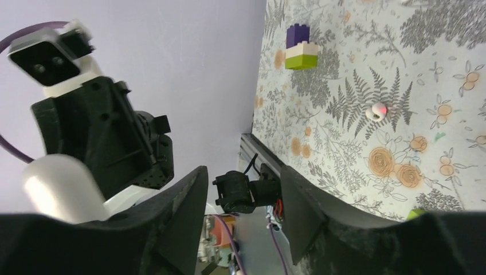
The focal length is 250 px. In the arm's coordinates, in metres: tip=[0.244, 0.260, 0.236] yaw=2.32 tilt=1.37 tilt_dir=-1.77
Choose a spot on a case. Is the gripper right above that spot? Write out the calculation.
Case: pixel (376, 112)
Going straight down, the gripper lands at: (479, 162)
Error right in the image ≈ -0.100 m
Error up in the image ≈ 0.061 m
Image right, in the arm's axes = (cos(yaw), sin(yaw)) = (cos(2.32), sin(2.32)) = (-0.681, 0.732)
Image up, in the arm's axes = (-sin(yaw), cos(yaw)) = (-0.732, -0.681)
Move = error right × image right + error up × image up = -0.100 × (-0.681, 0.732) + 0.061 × (-0.732, -0.681) = (0.023, -0.115) m
Target = tip + move = (0.244, 0.260) + (0.023, -0.115) = (0.267, 0.145) m
Length of the move = √(0.023² + (-0.115)²) = 0.117 m
Lined up (within 0.02 m)? 0.117 ≥ 0.02, so no
